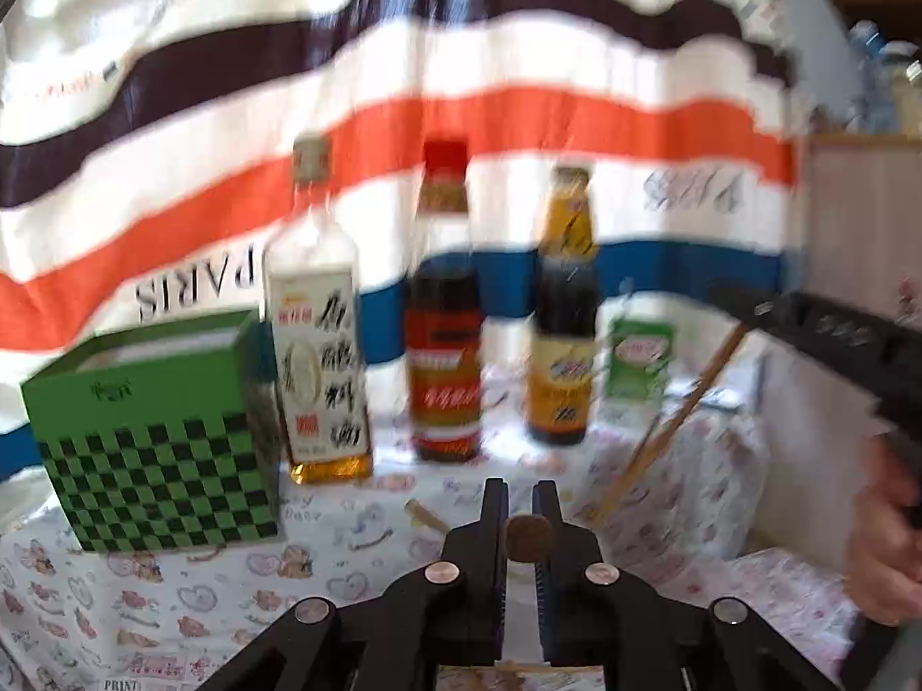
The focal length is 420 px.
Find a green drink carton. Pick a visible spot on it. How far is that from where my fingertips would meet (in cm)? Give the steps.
Where the fingertips would meet: pixel (513, 492), depth: about 13.1 cm
Green drink carton: pixel (643, 348), depth: about 38.9 cm
Forward = object depth - fingertip depth = 38.9 - 13.1 = 25.8 cm
Right of the fingertips: about 12.5 cm
Down from the fingertips: about -6.9 cm
Distance = sqrt(forward^2 + right^2 + down^2) = sqrt(25.8^2 + 12.5^2 + (-6.9)^2) = 29.5 cm
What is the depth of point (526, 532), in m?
0.09
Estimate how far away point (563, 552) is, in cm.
8.9
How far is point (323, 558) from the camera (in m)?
0.28
